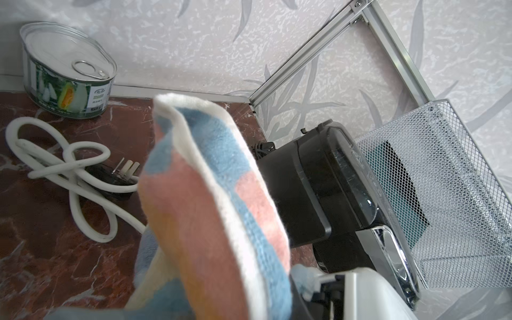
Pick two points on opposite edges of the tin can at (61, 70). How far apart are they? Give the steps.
Actual size ≈ 9.5 cm
Opposite edges: (49, 112), (75, 29)
Size in the image = √((75 - 49)² + (112 - 29)²) = 87 px
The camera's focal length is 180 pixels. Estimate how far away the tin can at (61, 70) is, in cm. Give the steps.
Distance = focal length · actual size / size in the image = 180 · 9.5 / 87 = 19.7 cm
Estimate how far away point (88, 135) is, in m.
0.230
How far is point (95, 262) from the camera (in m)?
0.189
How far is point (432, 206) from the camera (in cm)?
43.5
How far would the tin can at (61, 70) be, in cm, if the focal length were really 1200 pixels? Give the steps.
Distance = focal length · actual size / size in the image = 1200 · 9.5 / 87 = 131.0 cm
